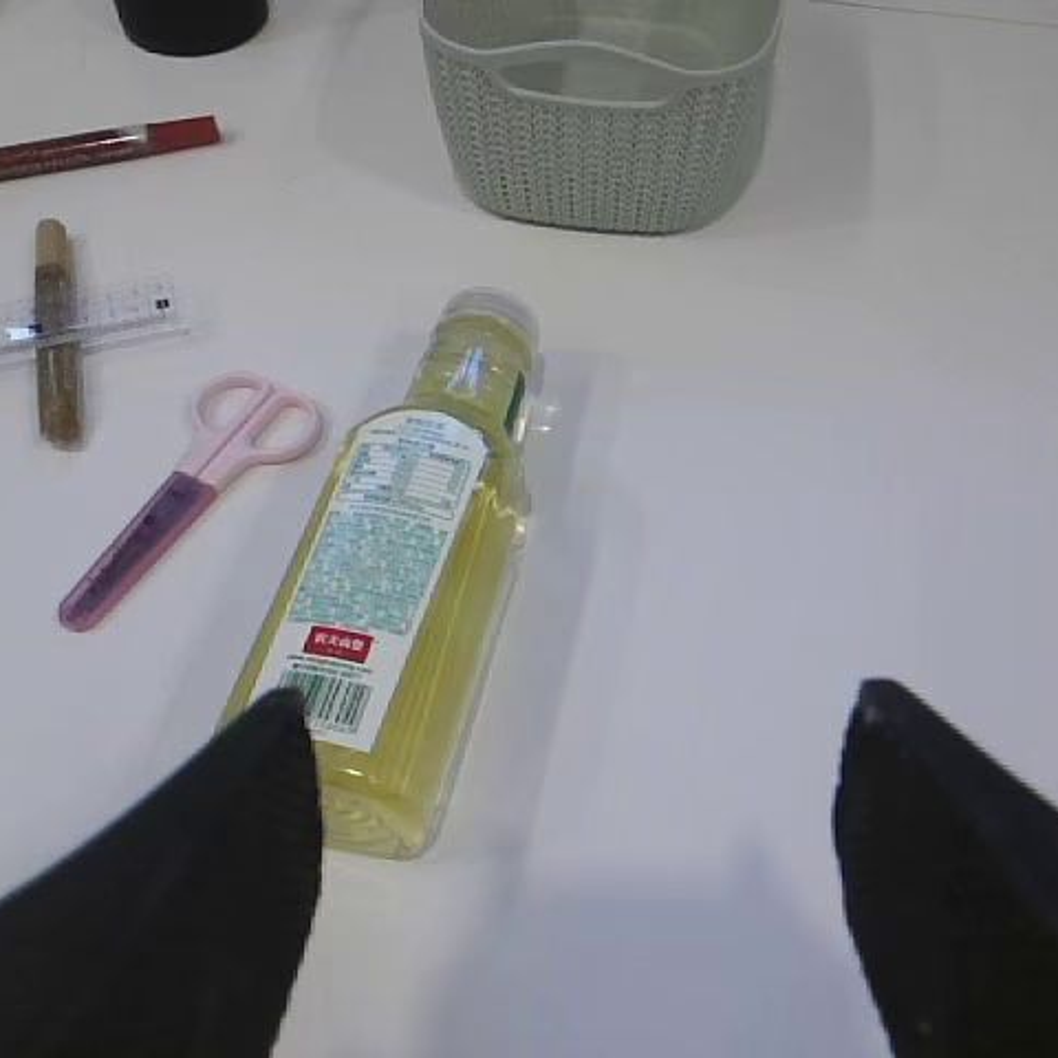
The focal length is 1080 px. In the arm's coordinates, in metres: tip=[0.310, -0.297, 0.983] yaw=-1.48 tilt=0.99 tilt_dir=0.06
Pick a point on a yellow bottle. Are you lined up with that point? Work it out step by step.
Yellow bottle: at (406, 574)
Going straight down, the gripper lands at: (524, 992)
Offset right in the picture ≈ -0.038 m
Offset up in the picture ≈ 0.105 m
Picture right, in the arm's axes = (cos(yaw), sin(yaw)) = (cos(-1.48), sin(-1.48)) = (0.091, -0.996)
Picture up, in the arm's axes = (-sin(yaw), cos(yaw)) = (0.996, 0.091)
Move = offset right × picture right + offset up × picture up = -0.038 × (0.091, -0.996) + 0.105 × (0.996, 0.091) = (0.101, 0.047) m
Goal = tip + move = (0.310, -0.297) + (0.101, 0.047) = (0.411, -0.250) m
Length of the move = √(0.101² + 0.047²) = 0.111 m
Lined up (within 0.02 m)? 0.111 ≥ 0.02, so no
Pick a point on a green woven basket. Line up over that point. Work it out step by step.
Green woven basket: at (602, 113)
Going straight down, the gripper lands at: (524, 992)
Offset right in the picture ≈ 0.026 m
Offset up in the picture ≈ 0.318 m
Picture right, in the arm's axes = (cos(yaw), sin(yaw)) = (cos(-1.48), sin(-1.48)) = (0.091, -0.996)
Picture up, in the arm's axes = (-sin(yaw), cos(yaw)) = (0.996, 0.091)
Move = offset right × picture right + offset up × picture up = 0.026 × (0.091, -0.996) + 0.318 × (0.996, 0.091) = (0.319, 0.003) m
Goal = tip + move = (0.310, -0.297) + (0.319, 0.003) = (0.629, -0.294) m
Length of the move = √(0.319² + 0.003²) = 0.319 m
Lined up before moving (within 0.02 m)? 0.319 ≥ 0.02, so no
